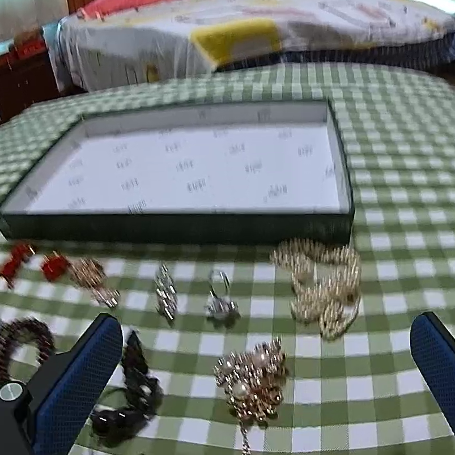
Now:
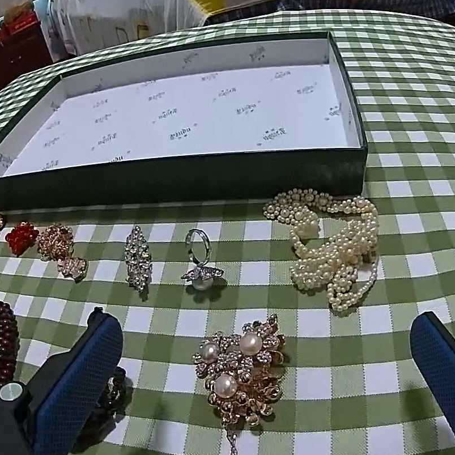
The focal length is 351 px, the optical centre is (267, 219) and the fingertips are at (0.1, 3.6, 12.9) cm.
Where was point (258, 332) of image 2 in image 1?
[266, 351]
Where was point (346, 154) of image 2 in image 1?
[337, 216]
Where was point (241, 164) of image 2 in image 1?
[252, 219]
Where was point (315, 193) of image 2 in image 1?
[311, 242]
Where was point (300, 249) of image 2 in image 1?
[298, 288]
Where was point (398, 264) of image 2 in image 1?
[376, 302]
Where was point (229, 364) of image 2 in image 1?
[244, 374]
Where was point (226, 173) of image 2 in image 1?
[237, 223]
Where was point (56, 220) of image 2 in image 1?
[87, 253]
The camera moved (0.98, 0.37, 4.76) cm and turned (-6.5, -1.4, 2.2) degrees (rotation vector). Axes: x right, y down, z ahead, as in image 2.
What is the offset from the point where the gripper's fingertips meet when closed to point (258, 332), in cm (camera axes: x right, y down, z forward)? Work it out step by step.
In image 1: (266, 351)
Lens distortion: too large to triangulate
Depth ≈ 13.5 cm
Right of the camera ≈ -0.4 cm
Down from the camera ≈ 4.5 cm
Offset = (right, down, depth) - fingertips = (-0.4, 4.5, 13.5) - (0.1, 3.6, 12.9) = (-0.5, 0.9, 0.6) cm
Between the fingers? maybe
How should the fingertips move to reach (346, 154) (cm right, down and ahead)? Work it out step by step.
In image 1: (337, 216)
Lens distortion: too large to triangulate
Depth ≈ 18.0 cm
Right of the camera ≈ 4.2 cm
Down from the camera ≈ -3.4 cm
Offset = (right, down, depth) - fingertips = (4.2, -3.4, 18.0) - (0.1, 3.6, 12.9) = (4.1, -7.0, 5.1) cm
Between the fingers? no
